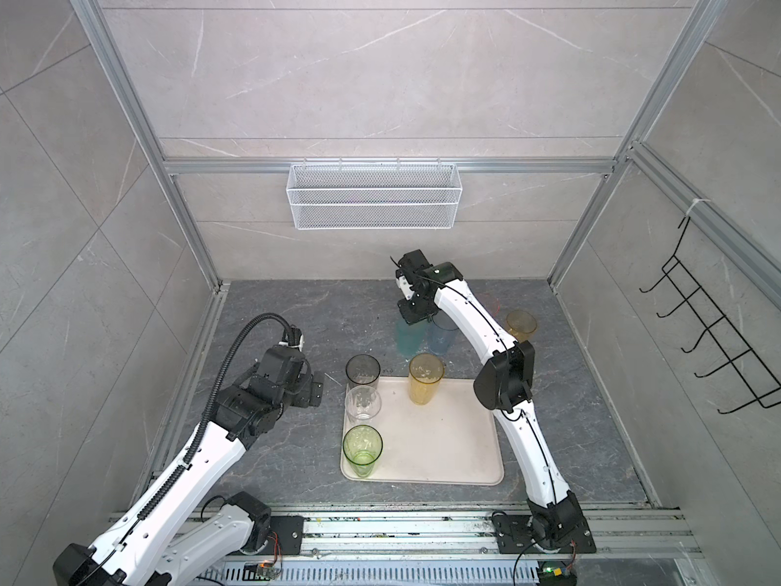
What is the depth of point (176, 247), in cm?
106.1
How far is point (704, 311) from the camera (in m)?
0.73
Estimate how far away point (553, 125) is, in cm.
88.6
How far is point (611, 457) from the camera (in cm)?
86.2
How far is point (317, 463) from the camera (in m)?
0.85
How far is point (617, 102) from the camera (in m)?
0.85
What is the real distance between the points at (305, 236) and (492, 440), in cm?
79.7
